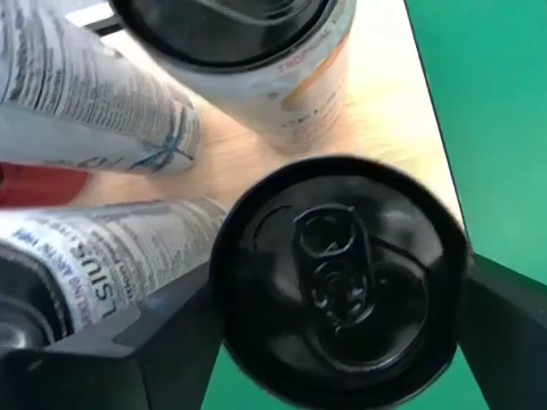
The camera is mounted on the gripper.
Q1. Is the surface at <112, 129> out past 7.6 cm from the camera?
A1. yep

Q2. Camera distance of the surface at <172, 196>? (in centimetres)
A2. approximately 24.5 cm

Q3. the depth at the surface at <27, 109>? (in centimetres)
A3. approximately 11.2 cm

Q4. Work out how far the surface at <172, 196> is from the surface at <451, 296>. (in centimetres)
A4. approximately 19.0 cm

Q5. From where the camera stands, is the surface at <446, 134> or the surface at <46, 337> closer?
A5. the surface at <46, 337>

Q6. Quick one: depth of the surface at <509, 99>? (in centimetres)
A6. approximately 25.1 cm

